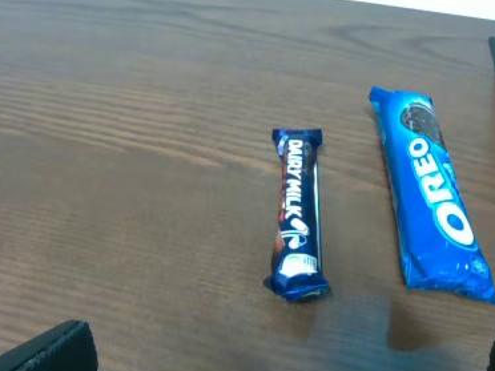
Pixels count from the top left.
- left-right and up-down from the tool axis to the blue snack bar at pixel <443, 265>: 8.6 centimetres right / 6.9 centimetres down
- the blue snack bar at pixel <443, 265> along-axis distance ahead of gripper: 12.8 centimetres
